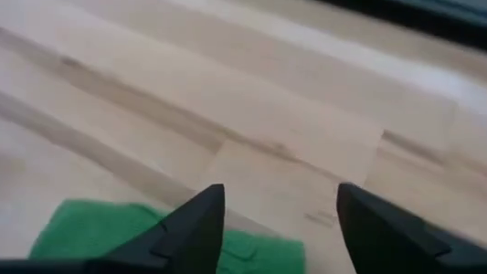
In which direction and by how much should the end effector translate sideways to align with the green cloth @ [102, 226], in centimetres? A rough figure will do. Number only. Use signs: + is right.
-7
